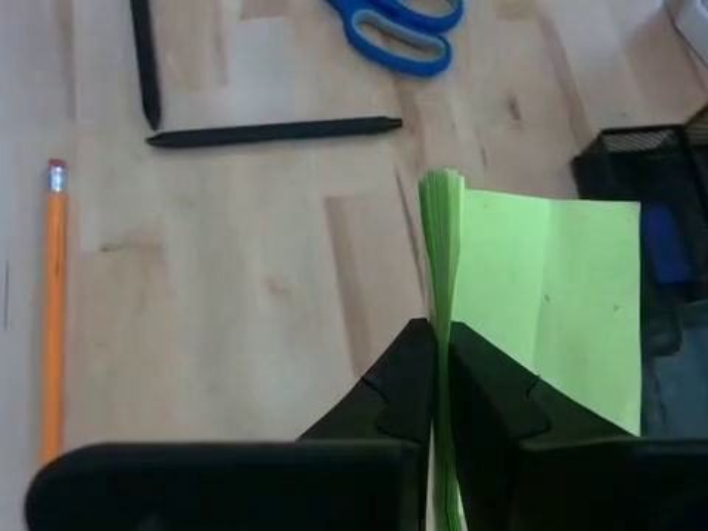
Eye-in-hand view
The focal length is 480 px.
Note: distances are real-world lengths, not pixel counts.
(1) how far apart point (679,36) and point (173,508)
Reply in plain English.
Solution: I'd say 41.5 centimeters.
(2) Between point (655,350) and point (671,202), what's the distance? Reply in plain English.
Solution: It's about 9.0 centimeters.
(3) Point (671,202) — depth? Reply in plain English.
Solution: I'd estimate 26.9 centimeters.
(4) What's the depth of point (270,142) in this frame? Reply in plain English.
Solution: 28.6 centimeters.
